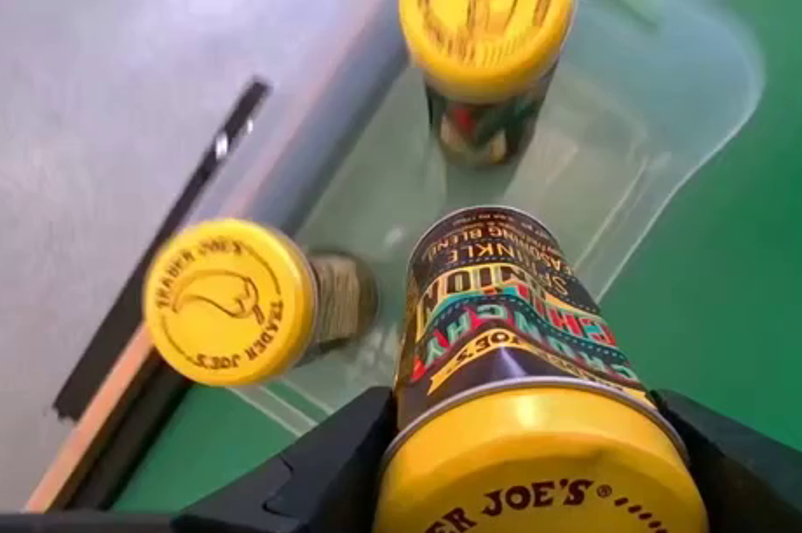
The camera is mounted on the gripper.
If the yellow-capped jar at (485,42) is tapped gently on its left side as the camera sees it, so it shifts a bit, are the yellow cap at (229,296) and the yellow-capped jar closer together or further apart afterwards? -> further apart
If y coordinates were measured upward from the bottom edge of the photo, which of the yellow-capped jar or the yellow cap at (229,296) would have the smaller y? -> the yellow cap
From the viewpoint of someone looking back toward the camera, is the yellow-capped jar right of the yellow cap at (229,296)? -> no
